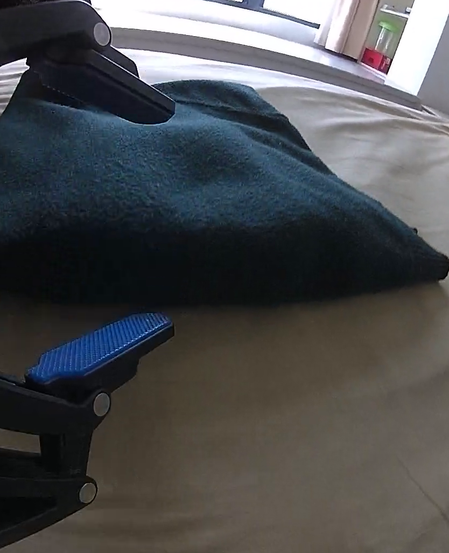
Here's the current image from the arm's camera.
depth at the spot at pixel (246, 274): 18 centimeters
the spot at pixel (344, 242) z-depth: 20 centimeters
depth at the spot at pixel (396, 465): 14 centimeters
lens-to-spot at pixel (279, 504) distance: 12 centimeters
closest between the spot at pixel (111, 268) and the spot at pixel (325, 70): the spot at pixel (111, 268)
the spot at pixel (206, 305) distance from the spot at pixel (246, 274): 3 centimeters
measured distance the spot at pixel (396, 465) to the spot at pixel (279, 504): 7 centimeters
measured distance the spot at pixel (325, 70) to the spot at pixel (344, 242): 156 centimeters
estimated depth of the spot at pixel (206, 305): 19 centimeters
